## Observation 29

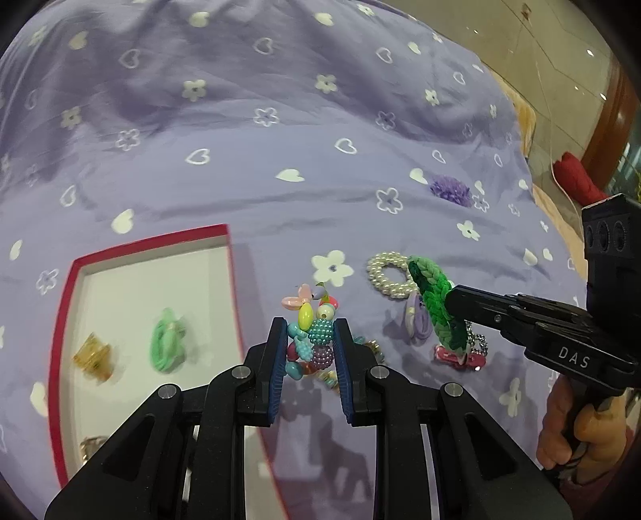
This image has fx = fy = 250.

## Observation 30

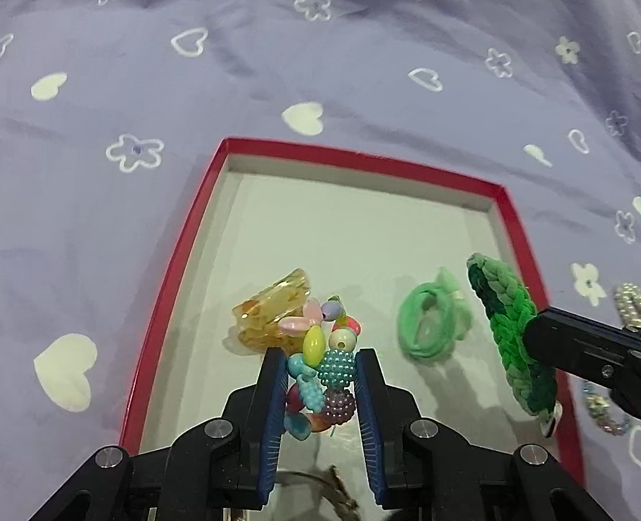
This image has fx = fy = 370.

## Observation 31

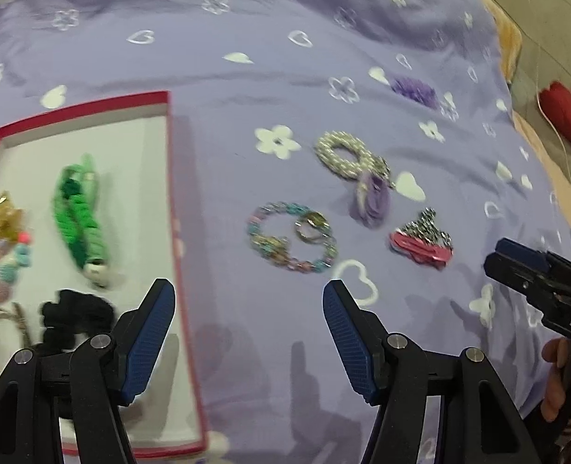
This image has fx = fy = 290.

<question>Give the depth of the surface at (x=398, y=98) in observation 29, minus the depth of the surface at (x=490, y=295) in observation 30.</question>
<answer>25.2 centimeters</answer>
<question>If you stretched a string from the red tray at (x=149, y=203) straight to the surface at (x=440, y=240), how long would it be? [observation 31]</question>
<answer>26.0 centimeters</answer>
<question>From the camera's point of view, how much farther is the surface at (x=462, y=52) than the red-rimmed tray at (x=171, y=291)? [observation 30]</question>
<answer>20.5 centimeters</answer>
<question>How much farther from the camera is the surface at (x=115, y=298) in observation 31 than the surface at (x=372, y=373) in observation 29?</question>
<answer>7.7 centimeters</answer>
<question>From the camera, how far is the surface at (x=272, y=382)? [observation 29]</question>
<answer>7.6 centimeters</answer>
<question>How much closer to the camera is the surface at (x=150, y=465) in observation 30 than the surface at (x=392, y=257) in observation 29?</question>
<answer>19.8 centimeters</answer>
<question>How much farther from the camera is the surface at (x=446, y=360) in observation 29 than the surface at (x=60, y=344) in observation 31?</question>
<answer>8.1 centimeters</answer>
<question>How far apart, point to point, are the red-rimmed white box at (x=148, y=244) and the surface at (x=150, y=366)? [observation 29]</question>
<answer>13.1 centimeters</answer>
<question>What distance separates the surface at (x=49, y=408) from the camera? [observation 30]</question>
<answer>12.7 centimeters</answer>
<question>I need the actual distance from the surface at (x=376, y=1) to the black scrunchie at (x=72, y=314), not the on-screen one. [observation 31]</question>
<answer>64.0 centimeters</answer>
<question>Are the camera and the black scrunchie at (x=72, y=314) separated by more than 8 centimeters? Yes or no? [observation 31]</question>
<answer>yes</answer>
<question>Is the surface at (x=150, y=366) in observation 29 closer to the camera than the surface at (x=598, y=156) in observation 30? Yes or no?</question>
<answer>yes</answer>
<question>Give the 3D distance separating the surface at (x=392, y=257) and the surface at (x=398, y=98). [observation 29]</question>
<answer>37.2 centimeters</answer>
